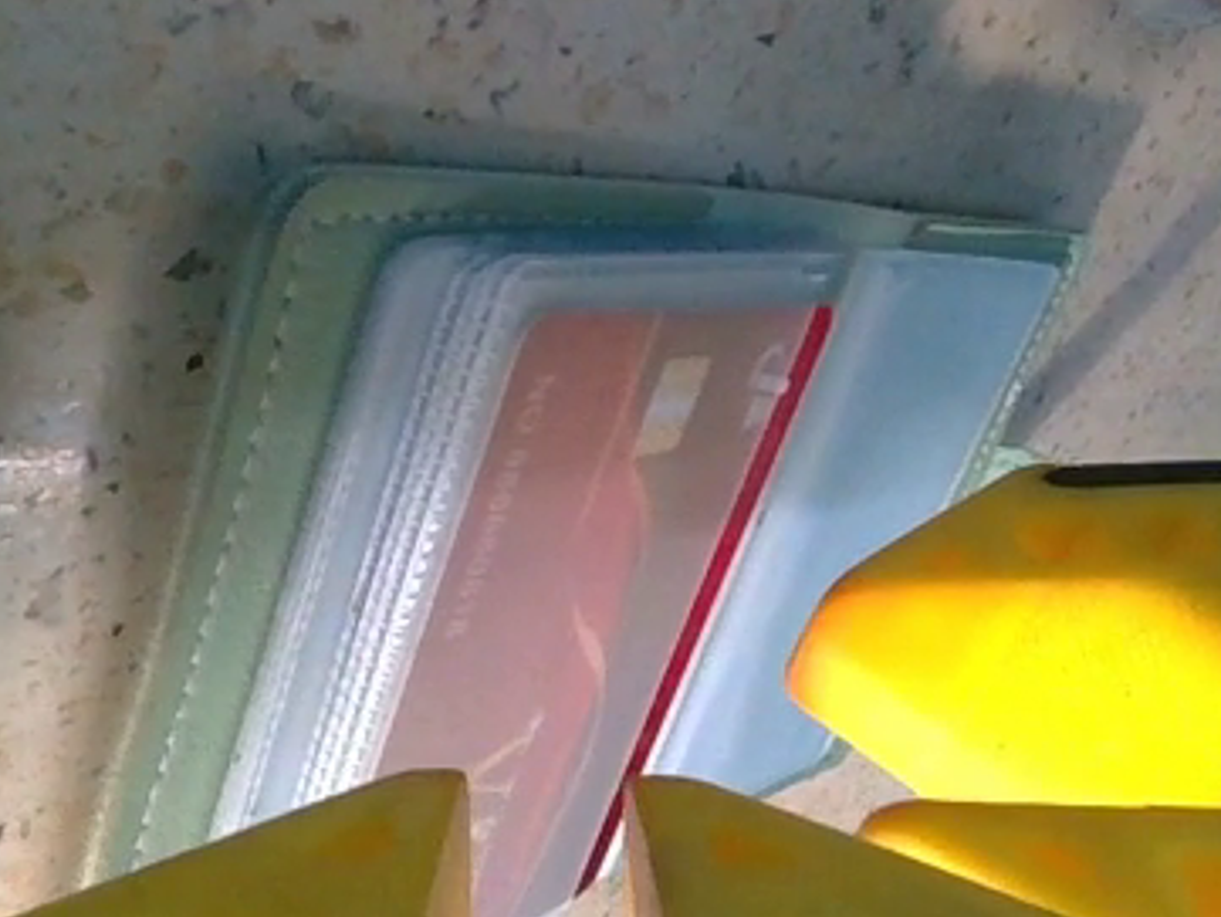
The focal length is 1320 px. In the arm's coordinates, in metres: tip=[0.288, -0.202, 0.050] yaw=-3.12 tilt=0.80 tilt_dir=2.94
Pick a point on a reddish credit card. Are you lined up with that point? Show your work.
Reddish credit card: pixel (637, 421)
Where the gripper would land, going straight down: (302, 626)
Error right in the image ≈ 0.038 m
Error up in the image ≈ 0.001 m
Image right, in the arm's axes = (cos(yaw), sin(yaw)) = (cos(-3.12), sin(-3.12)) = (-1.000, -0.022)
Image up, in the arm's axes = (-sin(yaw), cos(yaw)) = (0.022, -1.000)
Move = error right * image right + error up * image up = 0.038 * (-1.000, -0.022) + 0.001 * (0.022, -1.000) = (-0.038, -0.002) m
Goal = tip + move = (0.288, -0.202) + (-0.038, -0.002) = (0.250, -0.204) m
Length of the move = sqrt((-0.038)^2 + (-0.002)^2) = 0.038 m
Lined up (within 0.02 m)? 0.038 >= 0.02, so no
